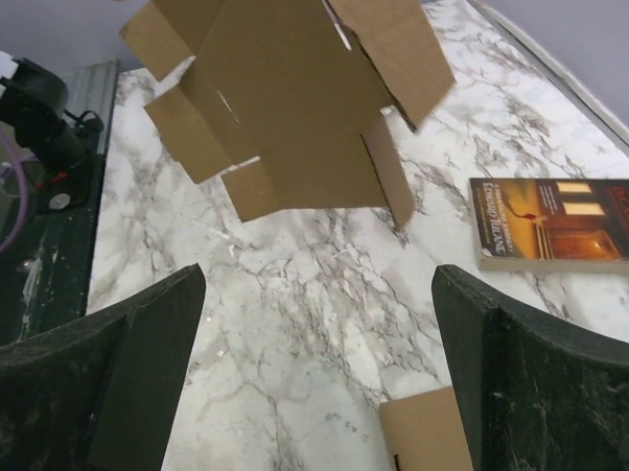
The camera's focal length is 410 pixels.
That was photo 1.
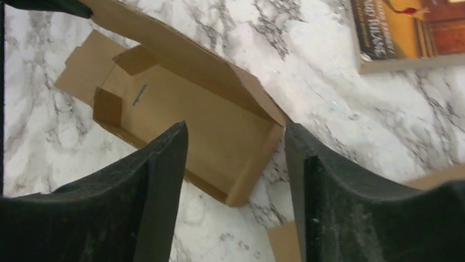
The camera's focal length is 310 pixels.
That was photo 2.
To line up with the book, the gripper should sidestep right.
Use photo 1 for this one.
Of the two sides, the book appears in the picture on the right.
